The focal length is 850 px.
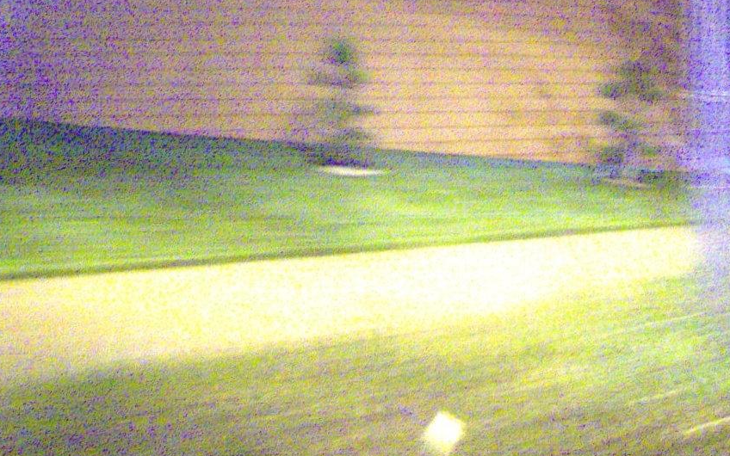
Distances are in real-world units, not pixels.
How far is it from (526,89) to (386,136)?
3.45 m

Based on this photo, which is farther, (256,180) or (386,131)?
(386,131)

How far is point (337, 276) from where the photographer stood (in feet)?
25.4

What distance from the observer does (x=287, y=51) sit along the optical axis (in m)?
17.6

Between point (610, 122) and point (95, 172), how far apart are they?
39.1 ft

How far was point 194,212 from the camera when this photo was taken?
10.3 m

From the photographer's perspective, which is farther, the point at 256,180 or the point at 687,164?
the point at 687,164

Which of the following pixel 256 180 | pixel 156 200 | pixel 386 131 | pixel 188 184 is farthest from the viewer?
pixel 386 131

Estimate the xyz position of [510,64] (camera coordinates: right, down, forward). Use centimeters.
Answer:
(323, -347, 1848)

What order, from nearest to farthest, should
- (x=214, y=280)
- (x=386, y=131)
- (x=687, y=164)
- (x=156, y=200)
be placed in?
(x=214, y=280) < (x=156, y=200) < (x=386, y=131) < (x=687, y=164)

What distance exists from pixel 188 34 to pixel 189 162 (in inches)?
207

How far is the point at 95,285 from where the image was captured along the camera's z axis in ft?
23.6

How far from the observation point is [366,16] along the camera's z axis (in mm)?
17855

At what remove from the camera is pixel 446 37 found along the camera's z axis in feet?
59.5

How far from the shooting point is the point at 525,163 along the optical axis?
1653 centimetres

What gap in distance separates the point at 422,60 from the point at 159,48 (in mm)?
5329

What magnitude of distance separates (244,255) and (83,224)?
1864 millimetres

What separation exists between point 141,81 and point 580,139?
371 inches

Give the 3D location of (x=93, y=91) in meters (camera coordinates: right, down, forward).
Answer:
(-5.35, -2.64, 17.49)

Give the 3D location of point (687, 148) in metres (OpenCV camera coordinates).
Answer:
(8.02, -1.88, 20.47)

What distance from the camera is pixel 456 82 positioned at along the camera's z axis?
710 inches

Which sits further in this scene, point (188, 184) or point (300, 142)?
point (300, 142)

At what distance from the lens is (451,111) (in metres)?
17.9
